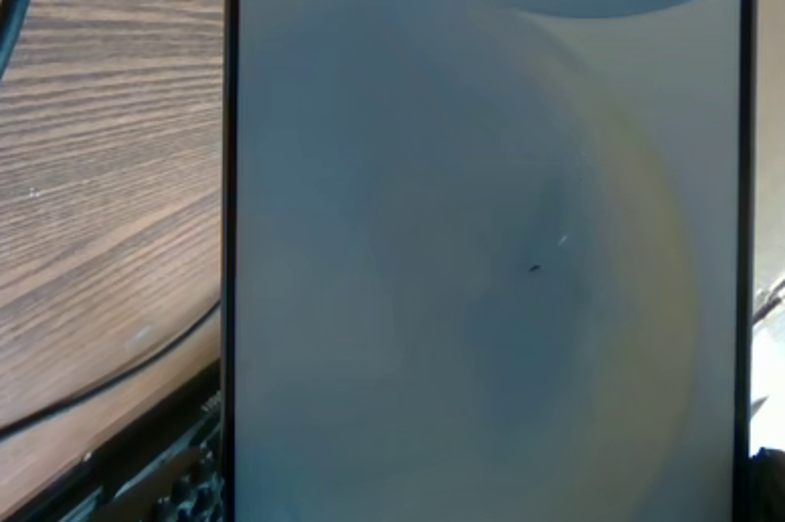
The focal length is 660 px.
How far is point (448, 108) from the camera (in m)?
0.10
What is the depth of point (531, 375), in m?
0.10
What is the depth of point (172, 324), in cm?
35.8
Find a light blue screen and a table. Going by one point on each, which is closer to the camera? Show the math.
Light blue screen: pixel (484, 235), depth ~ 9.6 cm
Table: pixel (39, 243), depth ~ 21.1 cm
Comparison: 9.6 < 21.1
Closer to the camera: light blue screen
